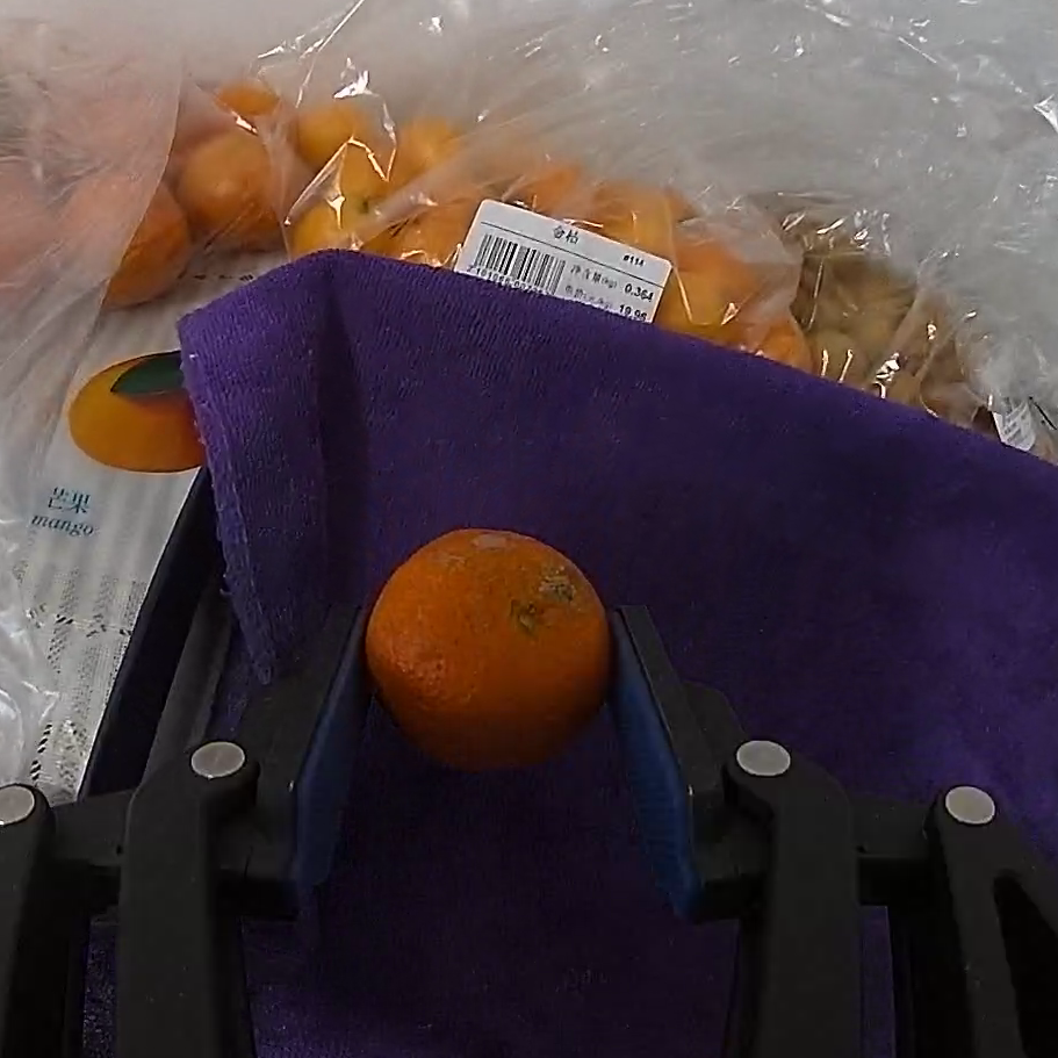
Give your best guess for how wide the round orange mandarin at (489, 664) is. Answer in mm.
37
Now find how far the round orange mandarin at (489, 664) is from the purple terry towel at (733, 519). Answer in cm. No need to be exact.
10
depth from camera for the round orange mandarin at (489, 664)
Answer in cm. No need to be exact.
10
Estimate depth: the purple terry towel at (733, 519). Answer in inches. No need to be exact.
7
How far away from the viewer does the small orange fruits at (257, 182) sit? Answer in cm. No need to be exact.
20
